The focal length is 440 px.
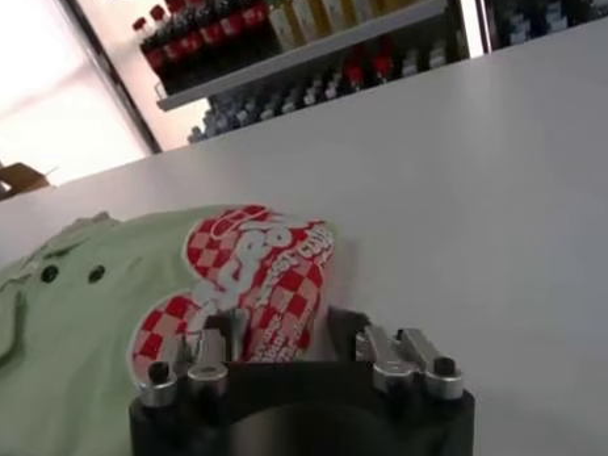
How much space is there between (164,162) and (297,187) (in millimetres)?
275

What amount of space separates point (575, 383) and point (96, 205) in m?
0.528

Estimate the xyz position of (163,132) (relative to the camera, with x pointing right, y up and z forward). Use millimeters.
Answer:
(-745, 506, 2260)

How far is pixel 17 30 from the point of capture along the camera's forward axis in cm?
208.2

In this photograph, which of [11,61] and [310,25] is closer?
[310,25]

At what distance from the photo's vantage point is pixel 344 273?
259 mm

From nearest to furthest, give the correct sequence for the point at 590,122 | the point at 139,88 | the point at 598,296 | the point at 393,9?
the point at 598,296, the point at 590,122, the point at 393,9, the point at 139,88

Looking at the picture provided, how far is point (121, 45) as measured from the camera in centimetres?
200.9

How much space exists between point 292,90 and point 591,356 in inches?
53.24

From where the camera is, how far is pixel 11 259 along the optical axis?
0.509 m

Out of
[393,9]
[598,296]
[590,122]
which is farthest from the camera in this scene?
[393,9]

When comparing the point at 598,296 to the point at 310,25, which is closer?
the point at 598,296

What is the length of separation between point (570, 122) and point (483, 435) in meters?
0.223

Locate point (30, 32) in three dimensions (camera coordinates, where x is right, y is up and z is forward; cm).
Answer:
(-135.7, 97.2, 206.9)

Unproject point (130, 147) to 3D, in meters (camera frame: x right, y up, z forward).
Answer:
(-0.968, 0.446, 2.370)

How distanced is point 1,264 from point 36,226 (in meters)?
0.080

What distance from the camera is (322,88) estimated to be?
1.323m

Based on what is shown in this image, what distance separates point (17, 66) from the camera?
2.215 meters

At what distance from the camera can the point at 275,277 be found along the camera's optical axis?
220 millimetres

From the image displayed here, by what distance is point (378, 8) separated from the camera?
1098 millimetres

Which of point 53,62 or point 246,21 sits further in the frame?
point 53,62

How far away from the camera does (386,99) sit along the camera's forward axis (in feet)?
1.453

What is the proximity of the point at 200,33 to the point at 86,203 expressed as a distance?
84.5cm
